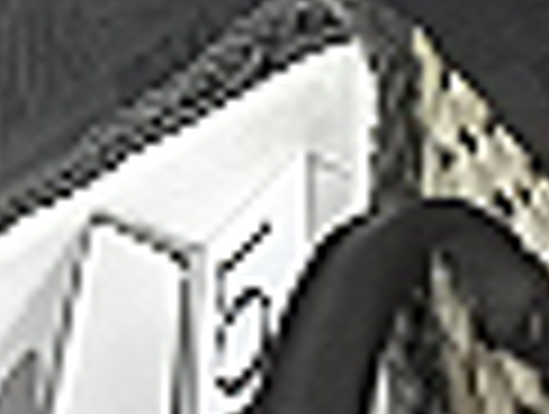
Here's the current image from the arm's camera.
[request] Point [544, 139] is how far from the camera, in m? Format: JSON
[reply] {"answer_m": 0.90}
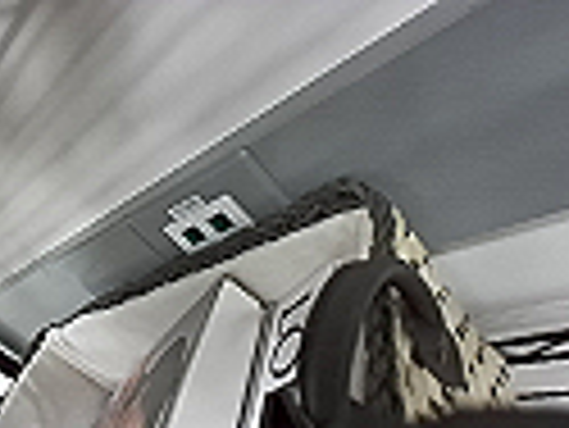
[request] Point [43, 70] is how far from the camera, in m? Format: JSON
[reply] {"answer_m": 0.28}
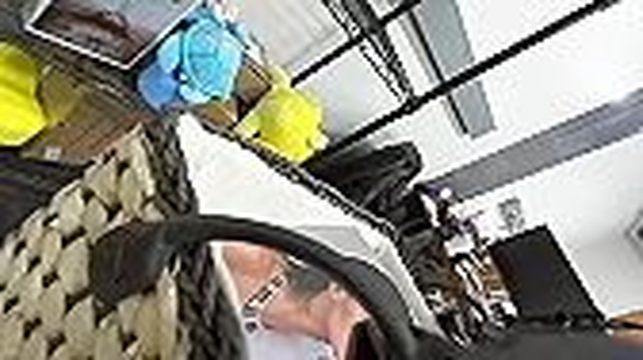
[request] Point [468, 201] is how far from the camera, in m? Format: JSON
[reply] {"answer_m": 2.47}
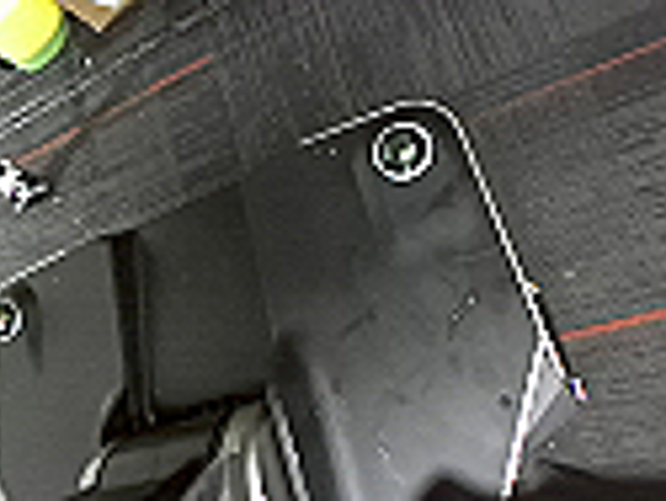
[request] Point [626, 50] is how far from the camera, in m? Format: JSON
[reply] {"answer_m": 0.66}
